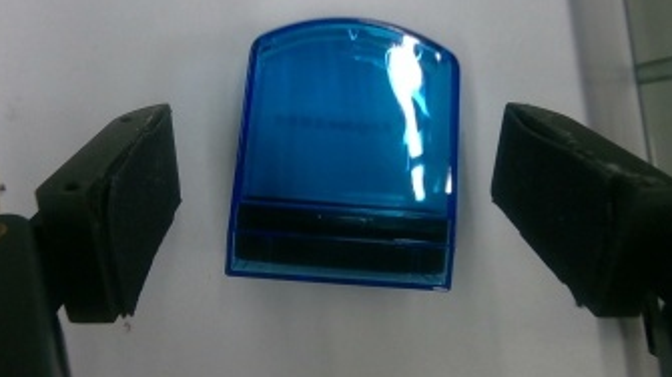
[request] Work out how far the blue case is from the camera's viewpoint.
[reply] 0.098 m
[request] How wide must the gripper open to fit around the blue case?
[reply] 0.049 m
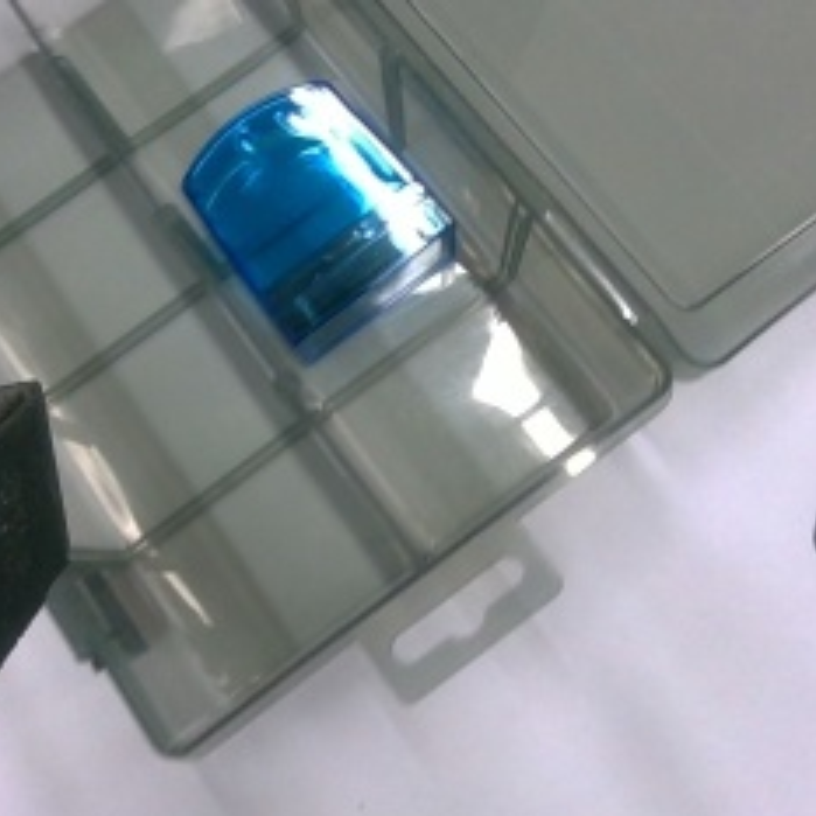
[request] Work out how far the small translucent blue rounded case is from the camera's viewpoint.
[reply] 0.184 m
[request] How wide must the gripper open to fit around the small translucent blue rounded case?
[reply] 0.048 m
